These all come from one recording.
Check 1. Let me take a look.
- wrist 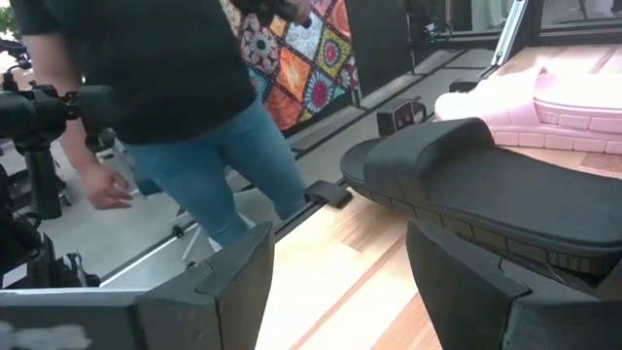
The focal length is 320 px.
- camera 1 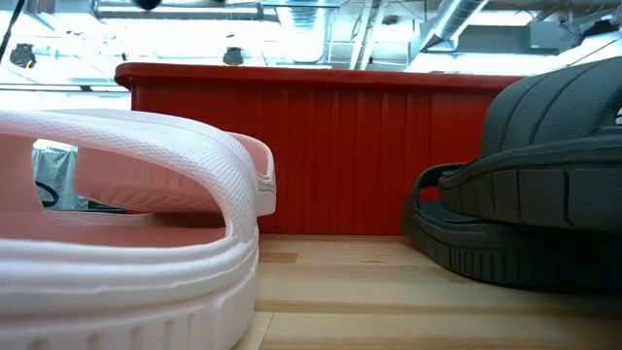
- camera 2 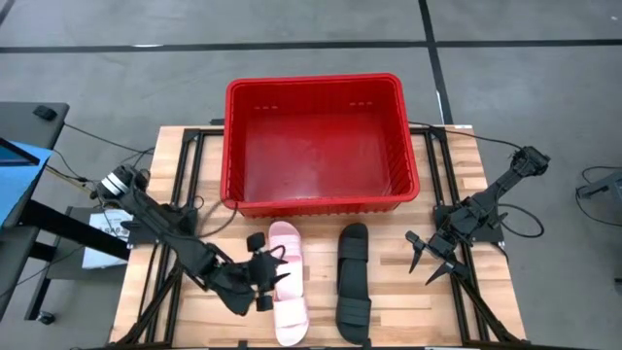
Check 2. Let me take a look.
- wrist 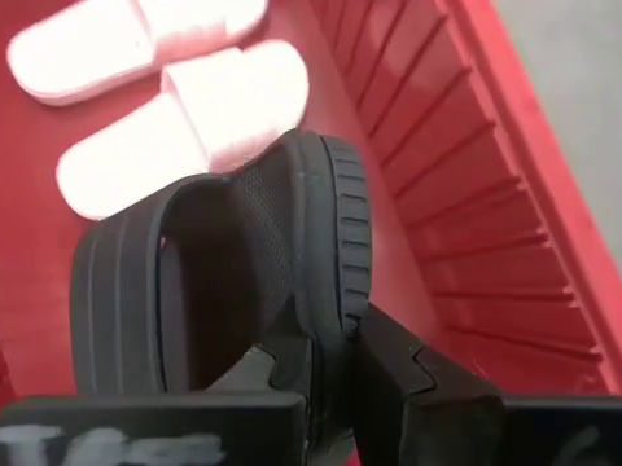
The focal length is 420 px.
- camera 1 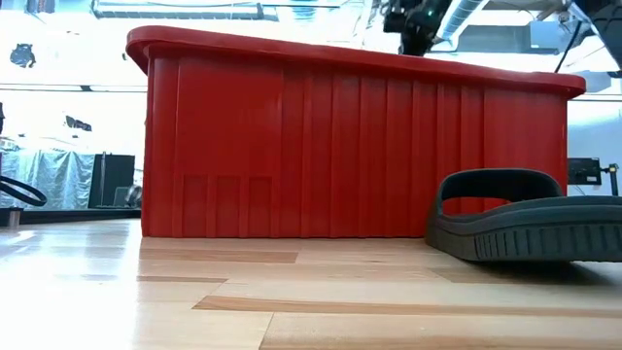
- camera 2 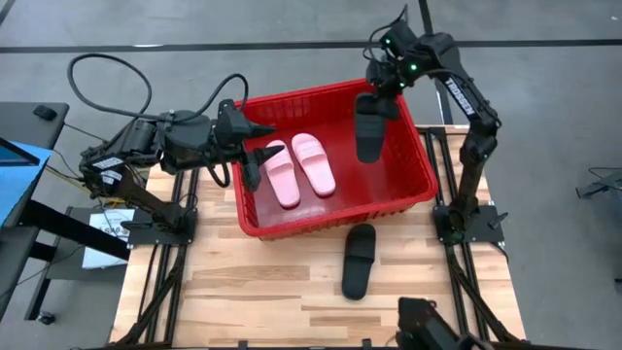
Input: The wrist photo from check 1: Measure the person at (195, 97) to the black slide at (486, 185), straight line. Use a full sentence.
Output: The distance separating the person at (195, 97) and the black slide at (486, 185) is roughly 628 mm.
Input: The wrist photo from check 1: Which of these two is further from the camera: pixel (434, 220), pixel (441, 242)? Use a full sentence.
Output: Measured from the camera, the farther of pixel (434, 220) and pixel (441, 242) is pixel (434, 220).
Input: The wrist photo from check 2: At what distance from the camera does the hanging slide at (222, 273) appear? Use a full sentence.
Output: The hanging slide at (222, 273) sits 140 mm from the camera.
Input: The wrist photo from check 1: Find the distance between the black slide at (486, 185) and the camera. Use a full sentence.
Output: In camera coordinates, the black slide at (486, 185) has a depth of 238 mm.
